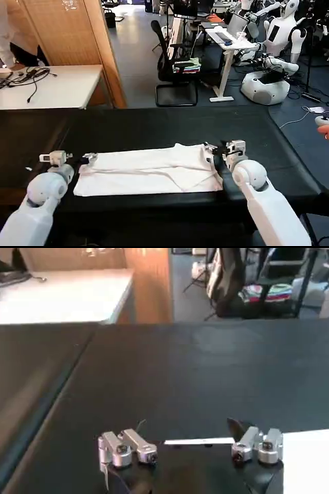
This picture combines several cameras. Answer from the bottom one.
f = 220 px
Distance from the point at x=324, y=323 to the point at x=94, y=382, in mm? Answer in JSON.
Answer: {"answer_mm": 504}
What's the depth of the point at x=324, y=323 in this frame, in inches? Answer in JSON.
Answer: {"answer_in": 18.8}
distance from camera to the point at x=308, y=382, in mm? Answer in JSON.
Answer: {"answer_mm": 327}
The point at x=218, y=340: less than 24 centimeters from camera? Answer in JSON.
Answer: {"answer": false}
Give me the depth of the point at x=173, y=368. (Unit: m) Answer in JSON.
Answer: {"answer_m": 0.377}
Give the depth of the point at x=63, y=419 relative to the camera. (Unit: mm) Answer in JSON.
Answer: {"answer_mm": 297}
